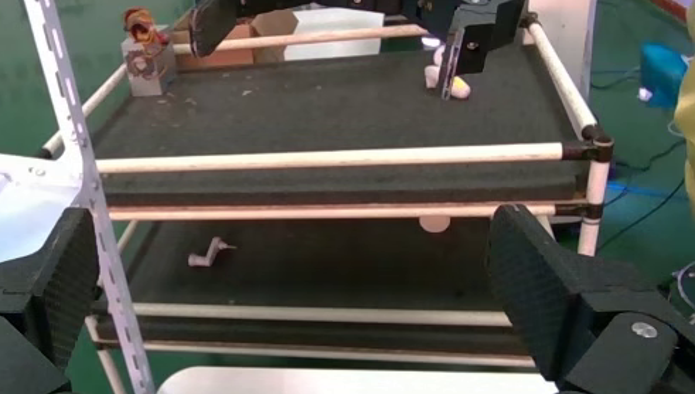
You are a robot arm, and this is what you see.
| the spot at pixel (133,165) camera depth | 1.14 m |
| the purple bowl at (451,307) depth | not visible |
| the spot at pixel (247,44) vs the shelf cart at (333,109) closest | the shelf cart at (333,109) |
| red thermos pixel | not in the image |
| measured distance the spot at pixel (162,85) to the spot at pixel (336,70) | 0.47 m |
